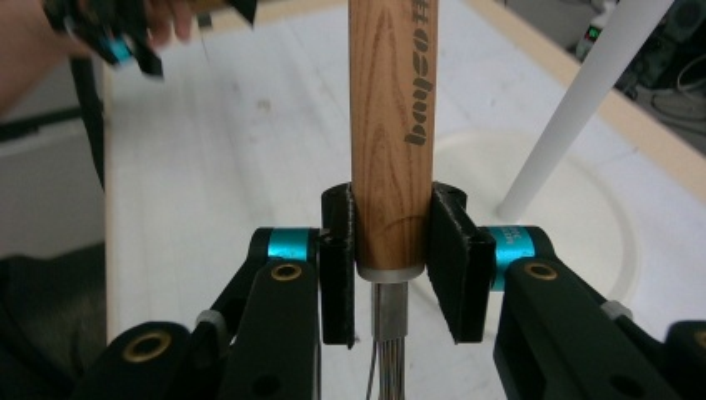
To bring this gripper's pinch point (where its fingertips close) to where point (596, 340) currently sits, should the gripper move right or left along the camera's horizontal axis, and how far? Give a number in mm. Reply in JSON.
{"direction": "right", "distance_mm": 24}

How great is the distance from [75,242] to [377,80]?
128.1 centimetres

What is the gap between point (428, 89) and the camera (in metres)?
0.082

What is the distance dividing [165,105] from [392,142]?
16.84 inches

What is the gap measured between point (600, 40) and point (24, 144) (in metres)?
1.729

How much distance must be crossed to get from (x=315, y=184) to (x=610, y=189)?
0.269 m

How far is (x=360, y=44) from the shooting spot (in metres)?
0.081

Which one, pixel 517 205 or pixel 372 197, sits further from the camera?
pixel 517 205

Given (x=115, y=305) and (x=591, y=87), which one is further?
(x=115, y=305)

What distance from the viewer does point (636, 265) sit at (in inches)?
10.96

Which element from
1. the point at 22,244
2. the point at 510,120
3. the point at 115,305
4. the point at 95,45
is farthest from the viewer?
the point at 22,244

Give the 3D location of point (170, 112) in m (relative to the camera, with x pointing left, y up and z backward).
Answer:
(0.212, 0.101, -0.420)

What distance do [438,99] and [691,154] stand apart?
261 millimetres

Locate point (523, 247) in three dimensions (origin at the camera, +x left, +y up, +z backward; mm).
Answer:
(-33, -9, -70)

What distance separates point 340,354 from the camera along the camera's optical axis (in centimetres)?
25.8

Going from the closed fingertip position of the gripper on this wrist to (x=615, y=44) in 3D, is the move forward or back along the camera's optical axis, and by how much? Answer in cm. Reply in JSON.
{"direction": "forward", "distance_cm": 5.9}

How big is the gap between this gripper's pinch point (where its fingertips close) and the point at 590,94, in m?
0.159

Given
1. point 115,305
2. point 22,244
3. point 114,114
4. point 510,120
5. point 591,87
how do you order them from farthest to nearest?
1. point 22,244
2. point 114,114
3. point 510,120
4. point 115,305
5. point 591,87

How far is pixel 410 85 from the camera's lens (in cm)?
8.0

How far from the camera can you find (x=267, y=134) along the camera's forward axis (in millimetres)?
392

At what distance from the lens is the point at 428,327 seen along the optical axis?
26.7cm

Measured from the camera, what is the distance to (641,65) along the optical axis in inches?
57.01

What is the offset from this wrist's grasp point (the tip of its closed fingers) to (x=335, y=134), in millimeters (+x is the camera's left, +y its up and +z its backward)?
(27, 77, -276)

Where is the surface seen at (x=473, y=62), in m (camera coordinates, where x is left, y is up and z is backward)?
(-0.154, 0.174, -0.459)

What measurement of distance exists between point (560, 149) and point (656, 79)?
5.370 ft

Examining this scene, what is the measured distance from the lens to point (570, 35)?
5.643 ft

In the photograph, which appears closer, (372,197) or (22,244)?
(372,197)
